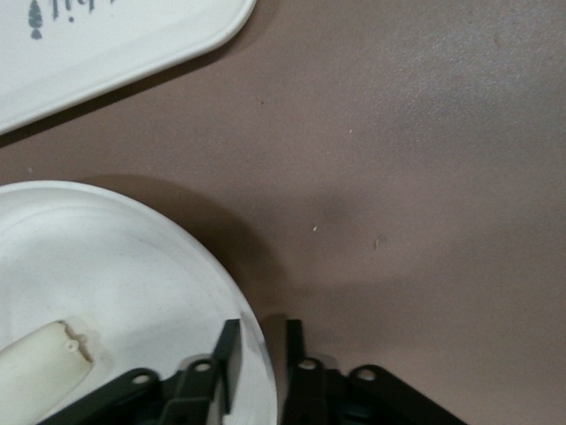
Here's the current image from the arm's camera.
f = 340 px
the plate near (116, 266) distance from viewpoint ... 172 mm
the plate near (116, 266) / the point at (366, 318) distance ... 128 mm
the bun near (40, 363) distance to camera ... 178 mm
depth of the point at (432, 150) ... 152 mm
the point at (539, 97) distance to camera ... 143 mm
